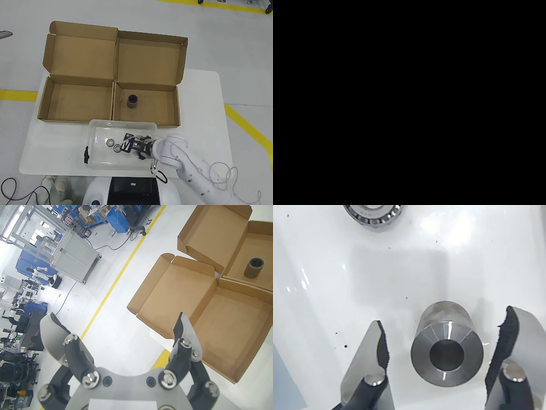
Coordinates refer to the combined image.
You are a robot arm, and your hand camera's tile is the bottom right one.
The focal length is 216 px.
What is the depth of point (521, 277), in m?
0.14
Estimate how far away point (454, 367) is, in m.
0.11
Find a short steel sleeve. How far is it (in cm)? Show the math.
Pixel: (447, 348)
Opposite edges: (412, 360), (474, 331)
Size in the image = sqrt((474 - 412)**2 + (360 - 331)**2) = 68 px
Physical size ~ 3.4 cm
Distance = focal length * physical size / size in the image = 216 * 3.4 / 68 = 10.8 cm
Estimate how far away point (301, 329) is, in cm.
16.2
